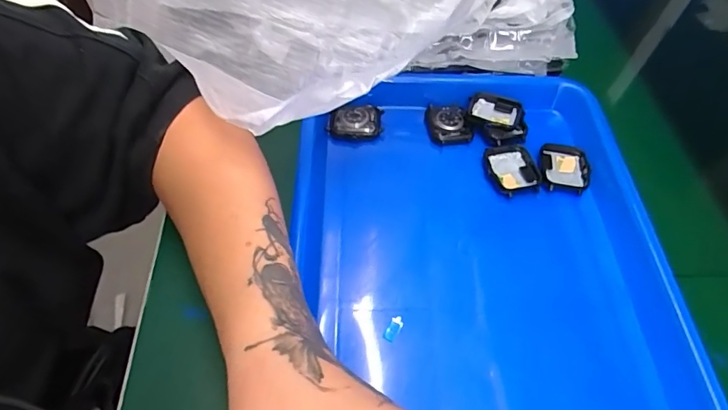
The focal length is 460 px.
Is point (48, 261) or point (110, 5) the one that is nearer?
point (48, 261)

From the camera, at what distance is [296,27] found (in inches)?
14.62

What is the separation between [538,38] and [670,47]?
1.781 feet

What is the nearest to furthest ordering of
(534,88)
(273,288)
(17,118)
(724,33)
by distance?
(273,288) → (17,118) → (534,88) → (724,33)

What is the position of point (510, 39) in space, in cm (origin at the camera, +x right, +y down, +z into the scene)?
(12.3, -13.9, 38.5)

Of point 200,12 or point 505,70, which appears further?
point 505,70

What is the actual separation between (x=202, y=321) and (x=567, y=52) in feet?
1.199

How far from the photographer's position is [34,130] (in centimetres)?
24.6

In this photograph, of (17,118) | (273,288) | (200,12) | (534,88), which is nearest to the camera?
(273,288)

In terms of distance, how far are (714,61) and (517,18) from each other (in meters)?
0.489

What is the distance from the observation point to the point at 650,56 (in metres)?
0.802

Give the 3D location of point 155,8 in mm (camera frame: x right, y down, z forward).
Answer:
(-173, -162, 380)

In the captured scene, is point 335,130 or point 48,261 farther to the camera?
point 335,130

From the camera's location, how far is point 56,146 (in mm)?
257

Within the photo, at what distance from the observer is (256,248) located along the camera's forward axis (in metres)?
0.209

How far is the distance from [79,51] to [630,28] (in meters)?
0.866

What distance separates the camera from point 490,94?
0.400m

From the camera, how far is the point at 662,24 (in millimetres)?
786

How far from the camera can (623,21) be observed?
80.4cm

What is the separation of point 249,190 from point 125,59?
0.383 ft

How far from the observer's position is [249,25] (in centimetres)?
37.3

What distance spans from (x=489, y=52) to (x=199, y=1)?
241mm

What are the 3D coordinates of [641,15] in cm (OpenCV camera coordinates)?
(48.0, -32.8, 79.6)
